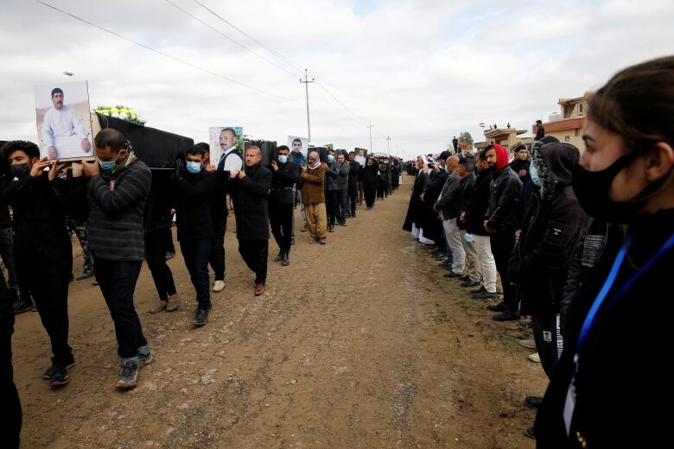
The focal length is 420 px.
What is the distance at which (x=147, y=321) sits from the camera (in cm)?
497

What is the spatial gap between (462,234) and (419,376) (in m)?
3.78

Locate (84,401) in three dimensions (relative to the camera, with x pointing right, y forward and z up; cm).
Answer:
(-197, 330, -138)

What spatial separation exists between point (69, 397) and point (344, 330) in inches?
100

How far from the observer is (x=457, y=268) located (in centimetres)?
692

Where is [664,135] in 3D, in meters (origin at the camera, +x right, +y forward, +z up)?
(0.72, 0.93, 0.20)

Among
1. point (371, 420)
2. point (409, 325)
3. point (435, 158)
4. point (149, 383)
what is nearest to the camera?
point (371, 420)

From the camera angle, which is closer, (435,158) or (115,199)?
(115,199)

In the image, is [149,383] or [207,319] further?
[207,319]

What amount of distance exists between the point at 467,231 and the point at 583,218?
3.05 m

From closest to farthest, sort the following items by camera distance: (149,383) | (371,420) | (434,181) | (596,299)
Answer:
(596,299), (371,420), (149,383), (434,181)

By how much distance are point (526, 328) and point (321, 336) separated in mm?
2240

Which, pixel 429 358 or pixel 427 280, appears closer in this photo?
pixel 429 358

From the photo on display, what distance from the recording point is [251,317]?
16.5 ft

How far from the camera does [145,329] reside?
473cm

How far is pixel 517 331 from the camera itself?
4582mm

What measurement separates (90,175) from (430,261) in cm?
608

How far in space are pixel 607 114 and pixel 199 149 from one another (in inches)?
181

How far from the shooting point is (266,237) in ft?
19.3

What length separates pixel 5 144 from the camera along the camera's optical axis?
365 centimetres

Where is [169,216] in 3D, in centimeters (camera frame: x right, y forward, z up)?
(-215, 545, 11)

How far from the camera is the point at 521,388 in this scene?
343cm

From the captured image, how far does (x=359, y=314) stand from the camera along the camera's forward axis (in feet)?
16.8
